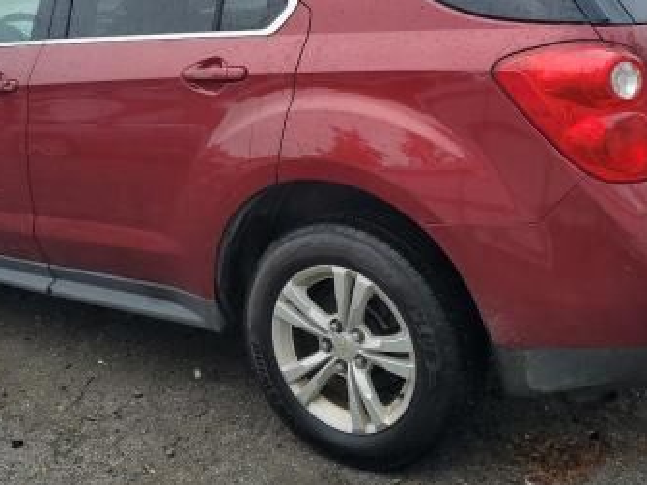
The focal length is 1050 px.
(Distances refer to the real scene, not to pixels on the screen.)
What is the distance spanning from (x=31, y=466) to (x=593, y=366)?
5.60 ft

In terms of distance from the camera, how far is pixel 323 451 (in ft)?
10.6

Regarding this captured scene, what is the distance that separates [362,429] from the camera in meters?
3.11

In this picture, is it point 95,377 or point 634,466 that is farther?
point 95,377

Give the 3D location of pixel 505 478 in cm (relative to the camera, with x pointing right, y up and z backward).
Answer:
(52, -68, -313)

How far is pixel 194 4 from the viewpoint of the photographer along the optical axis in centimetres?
330

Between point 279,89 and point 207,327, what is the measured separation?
865 millimetres

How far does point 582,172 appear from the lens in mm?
2617

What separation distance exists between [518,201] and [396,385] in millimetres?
755

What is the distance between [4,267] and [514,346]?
6.90ft

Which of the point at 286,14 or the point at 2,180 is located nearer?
the point at 286,14

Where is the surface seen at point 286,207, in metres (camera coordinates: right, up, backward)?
(-0.11, 0.11, -3.19)

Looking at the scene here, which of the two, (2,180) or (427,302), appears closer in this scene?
(427,302)

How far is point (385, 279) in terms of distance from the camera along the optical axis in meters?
2.89

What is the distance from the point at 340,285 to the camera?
301 centimetres

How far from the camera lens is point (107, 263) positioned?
3.61m

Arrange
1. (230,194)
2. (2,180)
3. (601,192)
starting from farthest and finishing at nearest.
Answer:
(2,180) > (230,194) > (601,192)

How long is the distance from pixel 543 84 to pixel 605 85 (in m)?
0.15

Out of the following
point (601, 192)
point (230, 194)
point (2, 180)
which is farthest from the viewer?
point (2, 180)

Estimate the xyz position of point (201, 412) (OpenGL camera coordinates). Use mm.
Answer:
(-411, -569, -3594)

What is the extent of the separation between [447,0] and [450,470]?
1.37m

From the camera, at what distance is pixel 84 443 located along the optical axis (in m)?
3.41

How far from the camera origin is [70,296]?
375 centimetres
